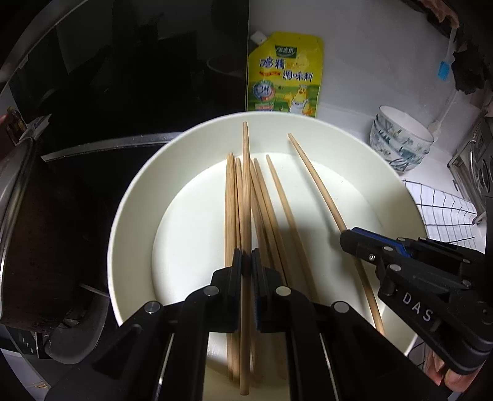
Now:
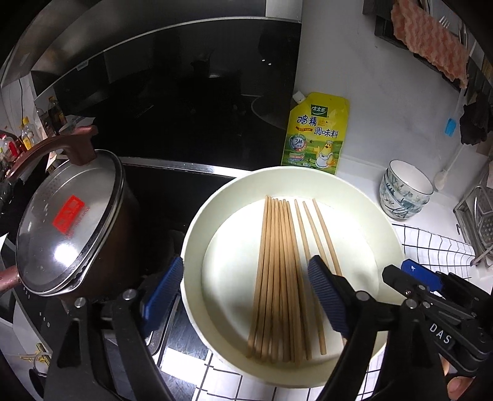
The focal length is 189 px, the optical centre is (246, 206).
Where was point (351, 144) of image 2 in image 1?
[330, 90]
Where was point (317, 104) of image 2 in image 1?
[283, 44]
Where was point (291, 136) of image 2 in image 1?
[254, 84]
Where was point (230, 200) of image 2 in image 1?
[180, 164]
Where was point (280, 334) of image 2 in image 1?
[267, 337]
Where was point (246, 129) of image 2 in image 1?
[197, 79]
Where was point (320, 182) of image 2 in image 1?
[296, 128]
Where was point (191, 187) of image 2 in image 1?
[143, 160]
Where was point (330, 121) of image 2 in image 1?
[301, 63]
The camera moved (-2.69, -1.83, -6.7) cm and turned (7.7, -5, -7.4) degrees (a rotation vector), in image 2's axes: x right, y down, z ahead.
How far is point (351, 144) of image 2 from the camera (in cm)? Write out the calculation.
Same point in image 1: (330, 90)
Lens distortion: too large to triangulate
Depth ≈ 35.4 cm
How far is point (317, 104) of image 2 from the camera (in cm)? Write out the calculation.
Same point in image 1: (283, 44)
Lens distortion: too large to triangulate
Depth ≈ 30.3 cm
